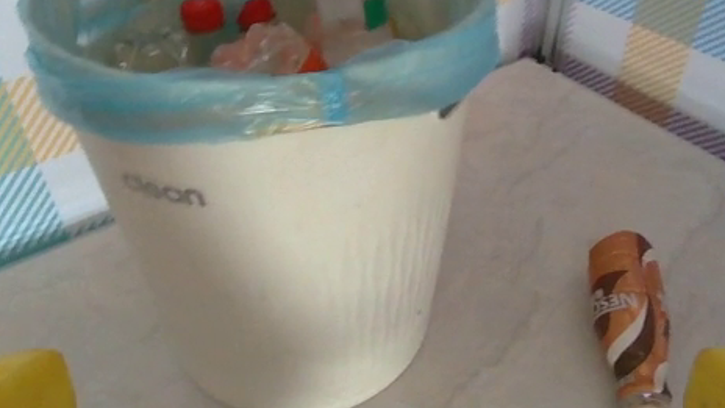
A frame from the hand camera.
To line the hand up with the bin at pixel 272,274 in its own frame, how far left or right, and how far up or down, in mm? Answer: 58 mm left, 145 mm down
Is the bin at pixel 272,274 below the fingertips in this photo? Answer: no
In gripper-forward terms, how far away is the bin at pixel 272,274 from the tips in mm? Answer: roughly 216 mm
